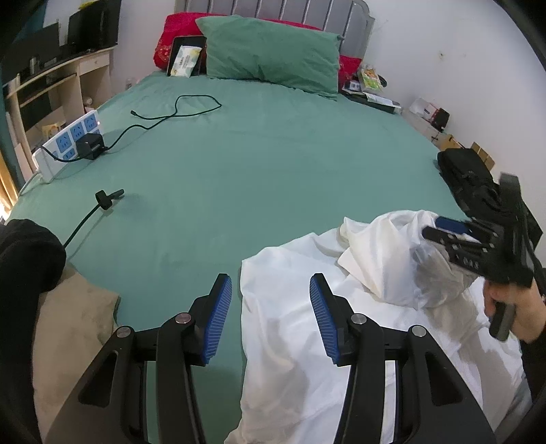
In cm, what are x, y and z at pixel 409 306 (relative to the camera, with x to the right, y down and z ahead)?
(15.3, 9.1, 18.1)

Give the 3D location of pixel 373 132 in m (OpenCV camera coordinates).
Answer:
(0.348, -0.308, 0.601)

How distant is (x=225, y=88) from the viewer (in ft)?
2.134

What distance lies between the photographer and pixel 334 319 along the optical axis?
0.246 feet

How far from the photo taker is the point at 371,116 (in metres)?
0.765

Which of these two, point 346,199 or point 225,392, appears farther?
point 346,199

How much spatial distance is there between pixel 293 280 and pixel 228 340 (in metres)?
0.082

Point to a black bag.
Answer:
[470,178]

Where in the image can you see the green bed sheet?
[259, 160]

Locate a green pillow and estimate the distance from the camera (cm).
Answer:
[273,51], 68.3 cm

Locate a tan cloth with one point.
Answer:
(68, 328)

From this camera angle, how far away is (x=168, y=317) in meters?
0.163

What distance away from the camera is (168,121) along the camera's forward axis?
0.409m

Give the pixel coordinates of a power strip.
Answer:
[68, 143]

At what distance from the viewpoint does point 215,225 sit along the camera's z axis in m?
0.241

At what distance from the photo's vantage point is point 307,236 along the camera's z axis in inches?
9.31

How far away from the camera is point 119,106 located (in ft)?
1.520

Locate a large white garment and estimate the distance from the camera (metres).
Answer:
(300, 328), 0.167 metres

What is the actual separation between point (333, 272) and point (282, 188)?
0.485ft

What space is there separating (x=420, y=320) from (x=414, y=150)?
68.6cm

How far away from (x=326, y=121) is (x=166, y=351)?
637 mm
